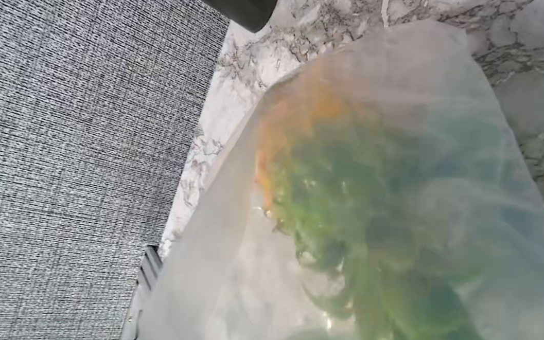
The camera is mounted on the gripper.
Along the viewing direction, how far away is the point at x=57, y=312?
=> 70.6 centimetres.
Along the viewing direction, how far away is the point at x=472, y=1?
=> 27.0 centimetres.
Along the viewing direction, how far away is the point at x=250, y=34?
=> 58.6 centimetres.
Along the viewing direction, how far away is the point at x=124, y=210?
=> 72.2 centimetres.
